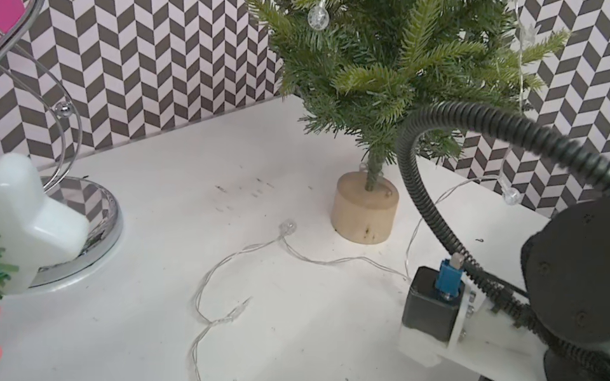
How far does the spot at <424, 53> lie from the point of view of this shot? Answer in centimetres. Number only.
35.1

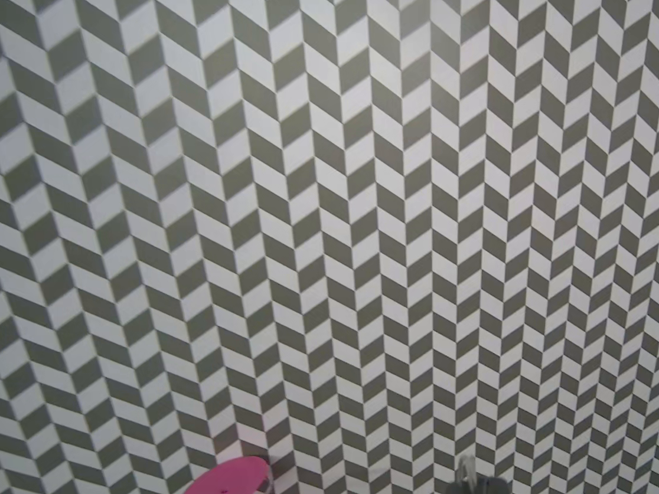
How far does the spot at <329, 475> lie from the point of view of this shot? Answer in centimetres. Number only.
44.0

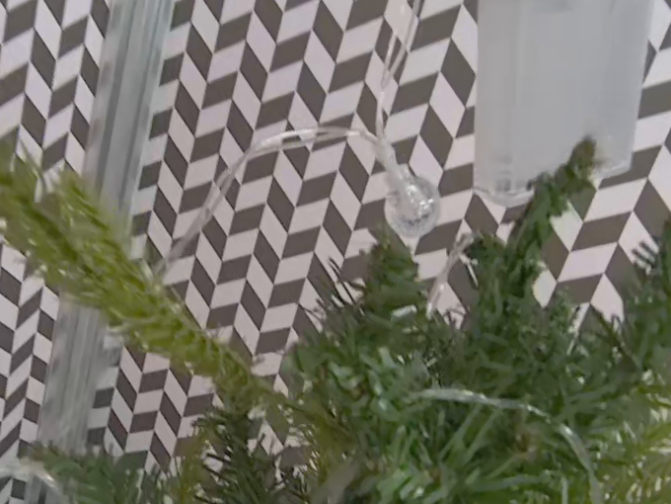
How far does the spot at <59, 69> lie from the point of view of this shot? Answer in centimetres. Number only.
46.6

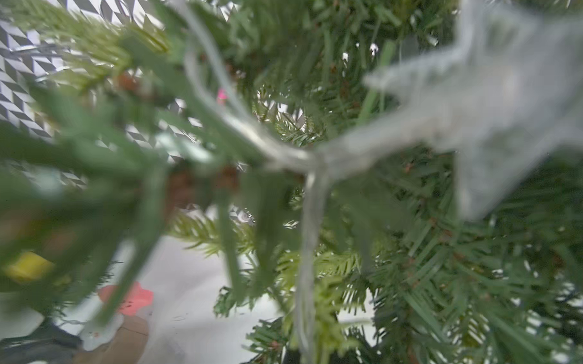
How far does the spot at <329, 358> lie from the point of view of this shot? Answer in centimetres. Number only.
6.4

